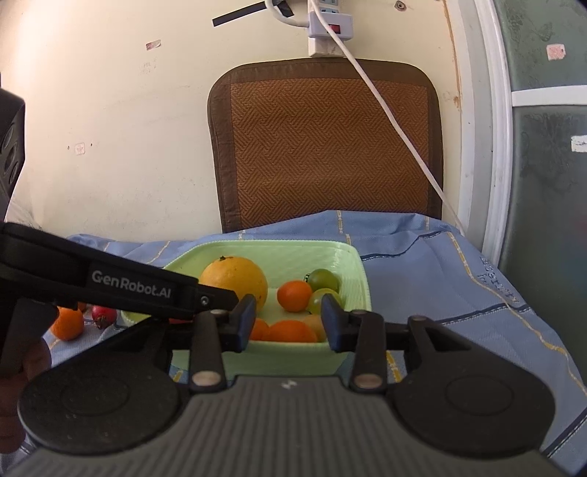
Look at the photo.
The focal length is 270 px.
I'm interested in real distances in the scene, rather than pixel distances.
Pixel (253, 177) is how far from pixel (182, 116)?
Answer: 16.8 centimeters
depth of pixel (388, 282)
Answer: 28.6 centimeters
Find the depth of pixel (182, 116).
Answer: 41.5 centimeters
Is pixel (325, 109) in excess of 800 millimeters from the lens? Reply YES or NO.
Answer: NO
